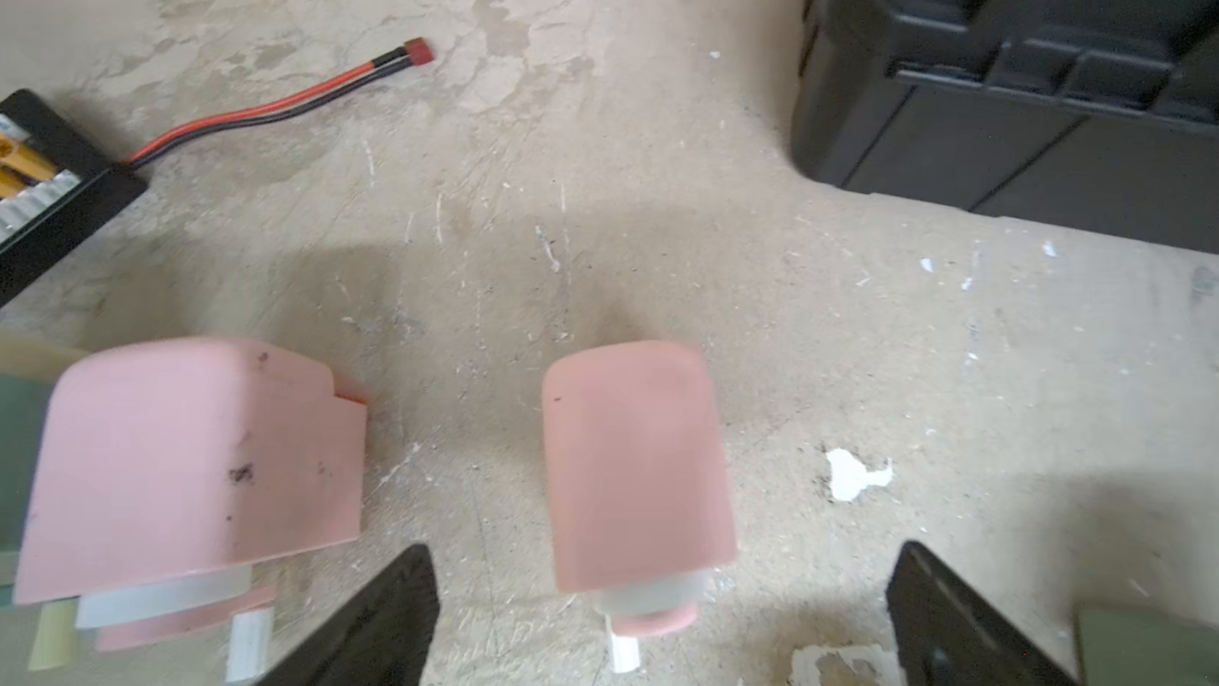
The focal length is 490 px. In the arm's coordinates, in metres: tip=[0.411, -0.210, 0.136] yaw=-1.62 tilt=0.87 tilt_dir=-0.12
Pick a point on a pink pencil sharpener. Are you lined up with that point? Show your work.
Pink pencil sharpener: at (633, 473)
Going straight down, the gripper lands at: (658, 554)
Error right in the image ≈ -0.008 m
Error up in the image ≈ 0.020 m
Image right, in the arm's axes = (cos(yaw), sin(yaw)) = (cos(-1.62), sin(-1.62)) = (-0.049, -0.999)
Image up, in the arm's axes = (-sin(yaw), cos(yaw)) = (0.999, -0.049)
Move = error right × image right + error up × image up = -0.008 × (-0.049, -0.999) + 0.020 × (0.999, -0.049) = (0.020, 0.007) m
Target = tip + move = (0.411, -0.210) + (0.020, 0.007) = (0.431, -0.203) m
Distance to move = √(0.020² + 0.007²) = 0.021 m
Lined up (within 0.02 m)? 0.021 ≥ 0.02, so no
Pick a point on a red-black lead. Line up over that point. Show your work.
Red-black lead: at (247, 118)
Going straight down, the gripper lands at: (658, 554)
Error right in the image ≈ -0.205 m
Error up in the image ≈ 0.183 m
Image right, in the arm's axes = (cos(yaw), sin(yaw)) = (cos(-1.62), sin(-1.62)) = (-0.049, -0.999)
Image up, in the arm's axes = (-sin(yaw), cos(yaw)) = (0.999, -0.049)
Move = error right × image right + error up × image up = -0.205 × (-0.049, -0.999) + 0.183 × (0.999, -0.049) = (0.193, 0.196) m
Target = tip + move = (0.411, -0.210) + (0.193, 0.196) = (0.604, -0.014) m
Distance to move = √(0.193² + 0.196²) = 0.275 m
Lined up before the move (within 0.02 m)? 0.275 ≥ 0.02, so no
